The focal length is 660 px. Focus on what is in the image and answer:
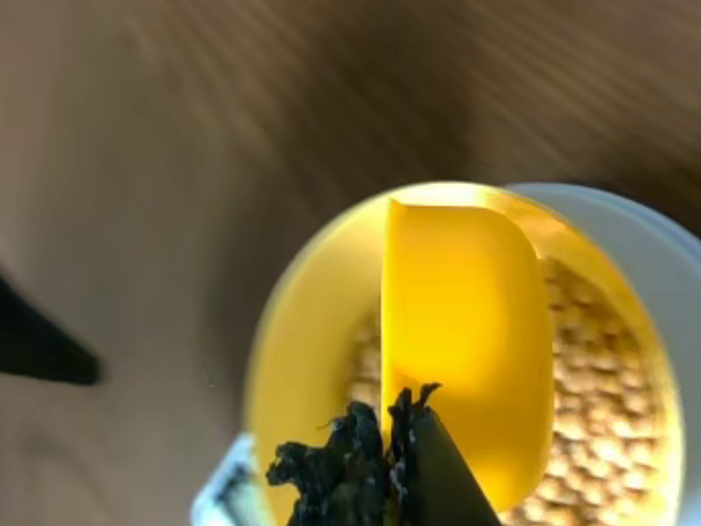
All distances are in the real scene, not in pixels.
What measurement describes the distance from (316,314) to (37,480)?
0.282 metres

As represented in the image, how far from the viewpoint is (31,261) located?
432mm

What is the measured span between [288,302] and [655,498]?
10.8cm

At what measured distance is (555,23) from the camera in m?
0.253

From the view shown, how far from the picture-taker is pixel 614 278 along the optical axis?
0.502 ft

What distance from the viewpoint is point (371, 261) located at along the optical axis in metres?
0.191

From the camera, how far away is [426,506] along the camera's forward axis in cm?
6.8

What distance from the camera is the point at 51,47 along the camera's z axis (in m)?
0.462

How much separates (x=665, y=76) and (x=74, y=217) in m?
0.340

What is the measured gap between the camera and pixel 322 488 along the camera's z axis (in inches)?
3.10

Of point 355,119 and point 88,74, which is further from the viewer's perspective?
point 88,74

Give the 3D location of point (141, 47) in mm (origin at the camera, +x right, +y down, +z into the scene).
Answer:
(-128, -132, 403)

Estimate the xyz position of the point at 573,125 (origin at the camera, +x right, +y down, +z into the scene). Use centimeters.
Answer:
(8.4, -5.2, 24.3)

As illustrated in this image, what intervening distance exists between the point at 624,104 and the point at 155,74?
0.893ft

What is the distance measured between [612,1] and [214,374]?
240mm

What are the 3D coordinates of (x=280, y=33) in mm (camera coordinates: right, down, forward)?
(-36, -119, 338)

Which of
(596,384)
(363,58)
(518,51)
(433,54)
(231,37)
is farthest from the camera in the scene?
(231,37)

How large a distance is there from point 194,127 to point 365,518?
322mm

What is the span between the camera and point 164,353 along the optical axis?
349 mm

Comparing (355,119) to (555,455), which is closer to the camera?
(555,455)

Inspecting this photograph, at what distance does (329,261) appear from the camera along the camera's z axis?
0.191 metres

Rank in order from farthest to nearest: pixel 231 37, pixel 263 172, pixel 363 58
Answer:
pixel 231 37
pixel 263 172
pixel 363 58

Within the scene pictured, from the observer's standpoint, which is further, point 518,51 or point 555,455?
point 518,51
